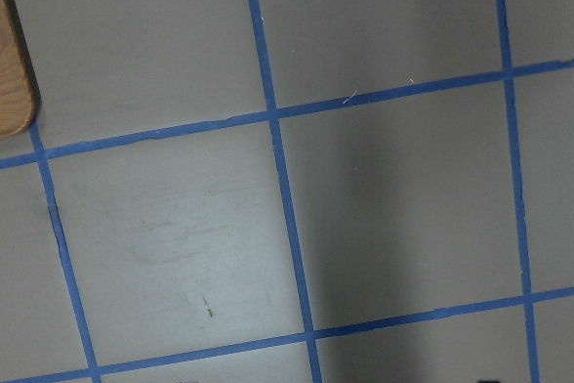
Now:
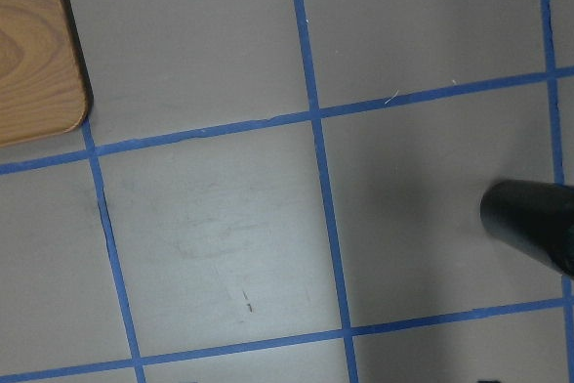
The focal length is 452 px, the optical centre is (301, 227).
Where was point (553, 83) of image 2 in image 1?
[509, 82]
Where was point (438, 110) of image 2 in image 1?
[397, 110]
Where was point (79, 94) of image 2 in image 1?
[25, 95]
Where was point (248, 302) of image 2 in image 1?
[208, 307]
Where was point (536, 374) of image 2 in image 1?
[498, 372]
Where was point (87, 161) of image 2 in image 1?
[36, 165]
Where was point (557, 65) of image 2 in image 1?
[514, 64]
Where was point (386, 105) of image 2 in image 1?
[344, 104]
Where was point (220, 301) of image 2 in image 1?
[179, 307]
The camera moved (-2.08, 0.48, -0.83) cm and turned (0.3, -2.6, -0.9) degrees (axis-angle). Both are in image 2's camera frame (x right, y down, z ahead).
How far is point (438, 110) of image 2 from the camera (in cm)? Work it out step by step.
Same point in image 1: (397, 110)
Lens distortion: small
Corrected for the turn = (397, 110) rotated by (-0.3, 2.6, 0.9) degrees = (420, 113)
Parallax in x = 420 - 438 = -18 px
Pixels from centre = 420 - 301 = 119 px
Depth = (focal length * move right - pixels from centre * move ahead) / parallax = (452 * (-2.08) - 119 * (-0.83)) / (-18) = (-940.16 - (-98.77)) / (-18) = -841.39 / (-18) = 46.7 cm
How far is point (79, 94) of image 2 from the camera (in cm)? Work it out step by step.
Same point in image 1: (25, 95)
Lens distortion: small
Corrected for the turn = (25, 95) rotated by (-0.3, 2.6, 0.9) degrees = (55, 97)
Parallax in x = 55 - 79 = -24 px
Pixels from centre = 55 - 301 = -246 px
Depth = (focal length * move right - pixels from centre * move ahead) / parallax = (452 * (-2.08) - (-246) * (-0.83)) / (-24) = (-940.16 - 204.18) / (-24) = -1144.34 / (-24) = 47.7 cm
